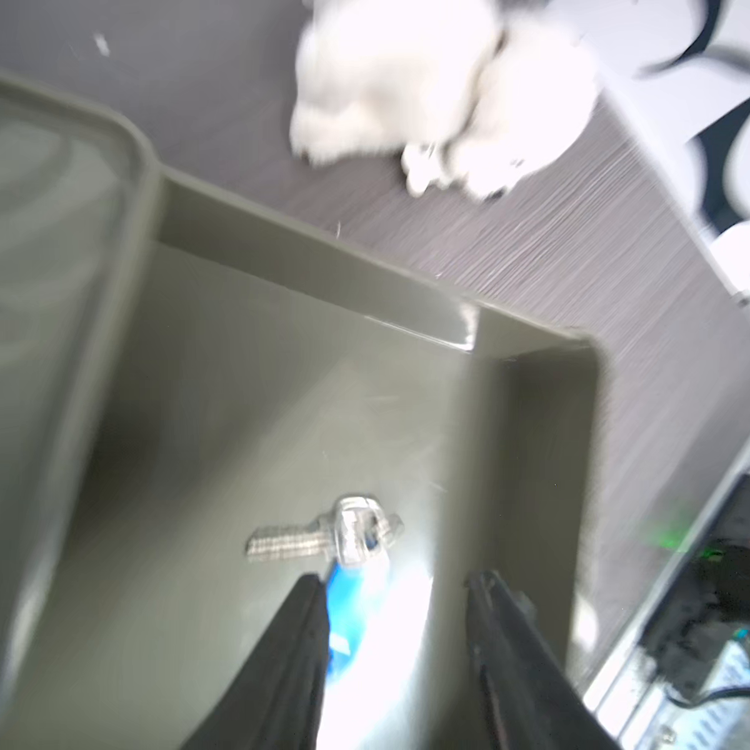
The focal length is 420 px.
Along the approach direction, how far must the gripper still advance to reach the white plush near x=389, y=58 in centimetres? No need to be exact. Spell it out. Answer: Twenty-five centimetres
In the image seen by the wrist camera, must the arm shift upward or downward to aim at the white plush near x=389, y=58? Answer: Up
